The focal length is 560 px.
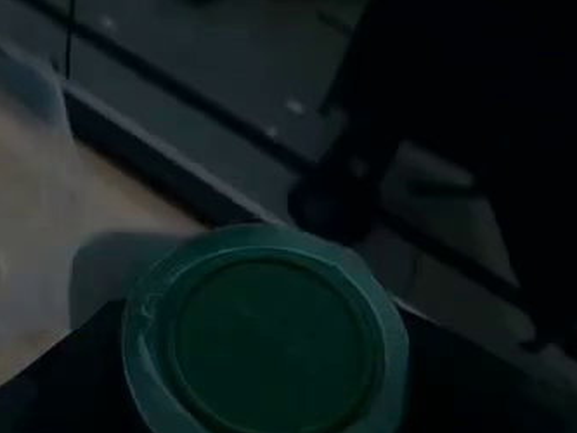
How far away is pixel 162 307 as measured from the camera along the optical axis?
89mm

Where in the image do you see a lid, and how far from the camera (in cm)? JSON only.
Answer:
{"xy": [267, 354], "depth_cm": 8.8}

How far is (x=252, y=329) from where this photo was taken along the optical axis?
0.090 meters

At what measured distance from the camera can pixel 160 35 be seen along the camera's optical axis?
192.8 centimetres

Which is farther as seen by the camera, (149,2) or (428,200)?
(149,2)

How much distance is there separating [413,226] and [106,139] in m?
1.393

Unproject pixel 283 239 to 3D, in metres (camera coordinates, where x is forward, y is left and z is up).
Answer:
(0.100, 0.001, -0.004)

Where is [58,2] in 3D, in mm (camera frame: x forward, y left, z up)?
(1882, 800, 747)

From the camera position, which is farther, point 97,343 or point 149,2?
point 149,2

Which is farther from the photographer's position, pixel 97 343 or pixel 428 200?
pixel 428 200

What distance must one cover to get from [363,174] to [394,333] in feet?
4.786

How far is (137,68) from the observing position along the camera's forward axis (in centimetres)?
178.2

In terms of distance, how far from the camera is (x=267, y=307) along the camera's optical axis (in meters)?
0.092

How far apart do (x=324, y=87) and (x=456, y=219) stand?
2.092 ft

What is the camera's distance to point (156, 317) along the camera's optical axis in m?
0.088

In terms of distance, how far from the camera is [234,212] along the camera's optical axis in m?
0.364

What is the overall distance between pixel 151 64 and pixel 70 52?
0.857 feet

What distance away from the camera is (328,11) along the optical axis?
2.347 metres
